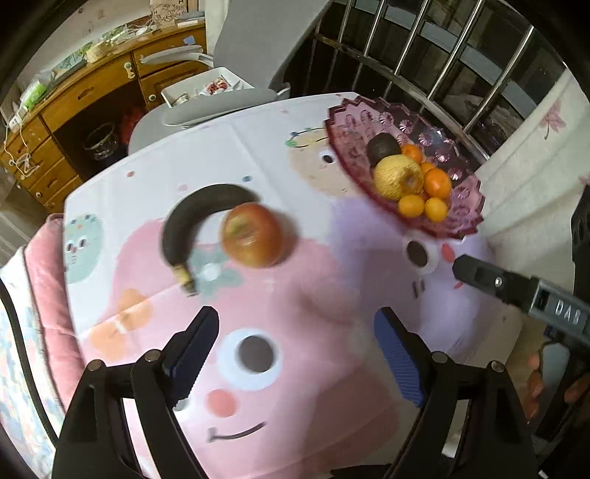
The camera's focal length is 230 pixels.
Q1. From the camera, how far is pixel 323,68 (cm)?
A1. 59.1 centimetres.

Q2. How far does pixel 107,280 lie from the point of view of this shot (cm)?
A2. 21.8 centimetres.

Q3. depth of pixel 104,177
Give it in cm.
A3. 27.2 centimetres.

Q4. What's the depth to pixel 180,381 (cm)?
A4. 6.7 centimetres.

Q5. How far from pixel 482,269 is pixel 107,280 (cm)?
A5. 38.0 centimetres.

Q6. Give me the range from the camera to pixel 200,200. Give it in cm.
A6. 24.5 centimetres.

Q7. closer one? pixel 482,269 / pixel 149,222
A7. Pixel 482,269.

